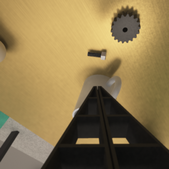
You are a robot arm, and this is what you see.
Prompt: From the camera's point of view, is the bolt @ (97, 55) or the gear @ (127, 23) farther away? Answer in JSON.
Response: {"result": "bolt"}

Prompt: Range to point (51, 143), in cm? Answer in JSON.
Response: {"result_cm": 61}

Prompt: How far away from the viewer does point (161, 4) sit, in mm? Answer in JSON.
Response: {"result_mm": 150}

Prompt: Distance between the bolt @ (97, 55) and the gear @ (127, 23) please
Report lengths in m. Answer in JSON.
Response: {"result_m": 0.07}

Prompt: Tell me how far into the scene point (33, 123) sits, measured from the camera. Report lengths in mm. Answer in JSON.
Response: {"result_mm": 497}

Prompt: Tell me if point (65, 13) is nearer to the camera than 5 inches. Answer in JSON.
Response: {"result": false}

